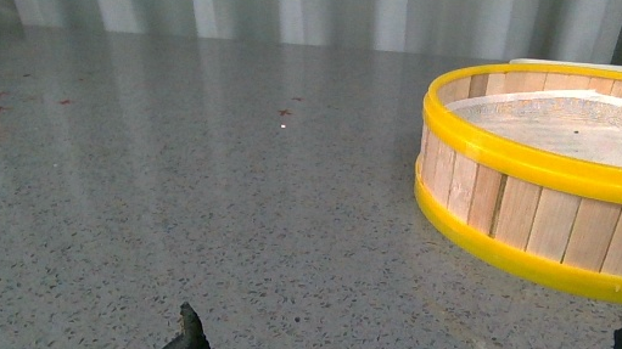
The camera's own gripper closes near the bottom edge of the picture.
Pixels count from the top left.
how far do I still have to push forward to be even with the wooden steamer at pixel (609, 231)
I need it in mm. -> 114
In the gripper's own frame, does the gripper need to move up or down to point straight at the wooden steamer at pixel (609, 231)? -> down
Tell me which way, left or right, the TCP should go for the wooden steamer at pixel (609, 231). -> right
